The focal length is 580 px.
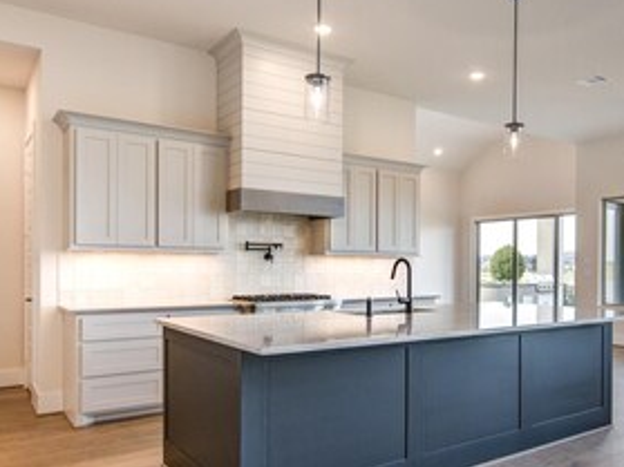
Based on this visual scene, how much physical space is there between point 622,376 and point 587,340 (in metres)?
2.58

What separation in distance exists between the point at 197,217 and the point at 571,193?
7014 millimetres

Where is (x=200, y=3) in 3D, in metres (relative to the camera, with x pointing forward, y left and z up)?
(4.72, 0.81, 1.75)

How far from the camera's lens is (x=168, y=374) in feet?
11.6

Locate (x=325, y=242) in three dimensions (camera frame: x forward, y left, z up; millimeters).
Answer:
(5986, -182, -105)

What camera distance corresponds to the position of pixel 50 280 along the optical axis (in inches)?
202

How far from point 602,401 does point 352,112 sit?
13.1ft

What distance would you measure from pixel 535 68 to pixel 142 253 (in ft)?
13.6

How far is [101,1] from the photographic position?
482 centimetres

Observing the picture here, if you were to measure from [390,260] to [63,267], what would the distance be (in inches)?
132

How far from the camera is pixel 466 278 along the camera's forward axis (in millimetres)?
11779

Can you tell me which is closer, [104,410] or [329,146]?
[104,410]

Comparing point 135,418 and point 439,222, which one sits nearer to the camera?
point 135,418

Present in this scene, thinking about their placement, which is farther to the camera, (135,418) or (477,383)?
(135,418)

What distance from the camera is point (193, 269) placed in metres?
5.62

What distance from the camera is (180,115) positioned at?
18.6ft

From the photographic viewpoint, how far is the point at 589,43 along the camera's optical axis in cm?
497

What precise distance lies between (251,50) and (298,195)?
4.32 feet

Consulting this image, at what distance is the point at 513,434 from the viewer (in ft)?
11.2

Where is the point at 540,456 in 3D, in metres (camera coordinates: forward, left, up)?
(3.40, -1.44, -1.40)

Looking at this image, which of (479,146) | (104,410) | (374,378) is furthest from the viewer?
(479,146)

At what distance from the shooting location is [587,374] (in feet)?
12.7

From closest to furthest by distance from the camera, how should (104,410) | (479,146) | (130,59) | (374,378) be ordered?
1. (374,378)
2. (104,410)
3. (130,59)
4. (479,146)
